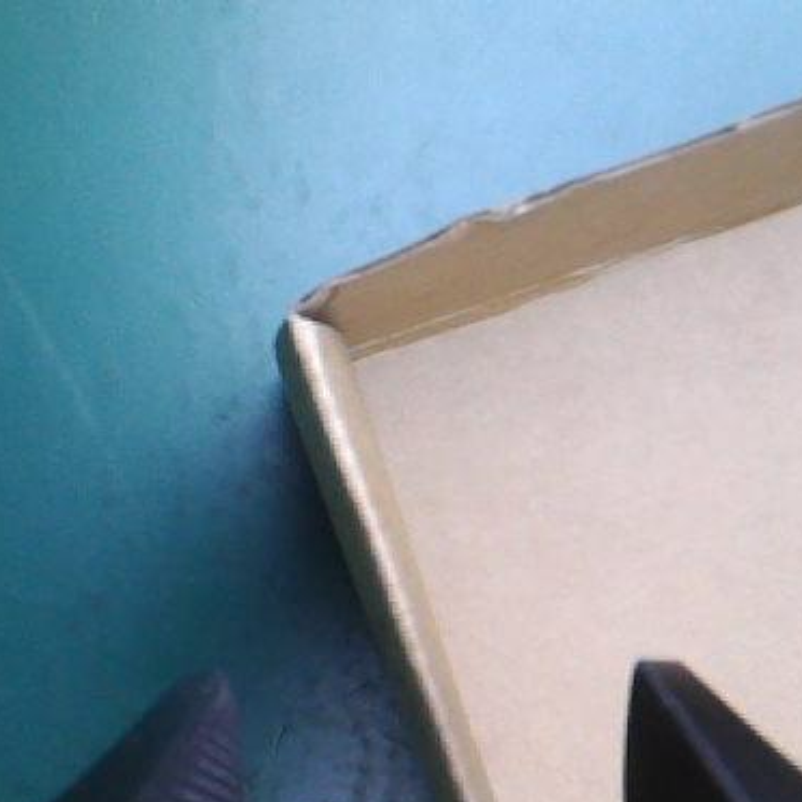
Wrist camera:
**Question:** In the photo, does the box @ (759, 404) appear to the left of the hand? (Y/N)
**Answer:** N

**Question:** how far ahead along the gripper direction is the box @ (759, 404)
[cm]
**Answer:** 14.1 centimeters in the pointing direction.

